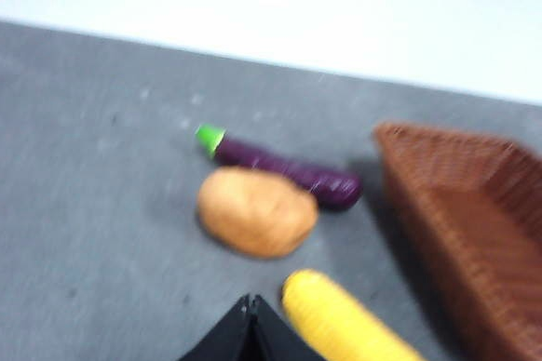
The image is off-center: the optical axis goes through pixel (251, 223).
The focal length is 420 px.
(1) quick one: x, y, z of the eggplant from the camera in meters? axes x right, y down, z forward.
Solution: (0.078, -0.033, 0.389)
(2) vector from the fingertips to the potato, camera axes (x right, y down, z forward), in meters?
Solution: (0.005, -0.036, 0.171)
